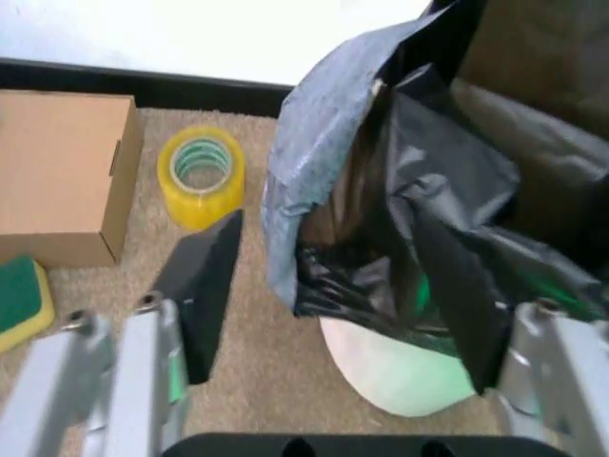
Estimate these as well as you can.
- How far off is the point at (106, 206) from the point at (83, 250) (inches)? Use a full sentence.
- As the crow flies, the point at (83, 250) to the point at (106, 206) is 1.9 inches.
- From the camera, how far is the point at (106, 206) (inches)? Use a full sentence.
- From where the picture was taken, the point at (106, 206) is about 14.7 inches away.
- Give the depth of the point at (271, 105) relative to the camera. (in inches) Use a full sentence.
- From the viewpoint of this photo, the point at (271, 105) is 21.8 inches away.
- Which one's nearer, the point at (136, 60) or the point at (83, 250)? Use a full sentence.
- Between the point at (136, 60) and the point at (83, 250), the one that comes first in depth is the point at (83, 250).
- what is distance of the point at (357, 365) to the camera
(in inches) Use a full sentence.
- The point at (357, 365) has a depth from the camera of 13.1 inches.
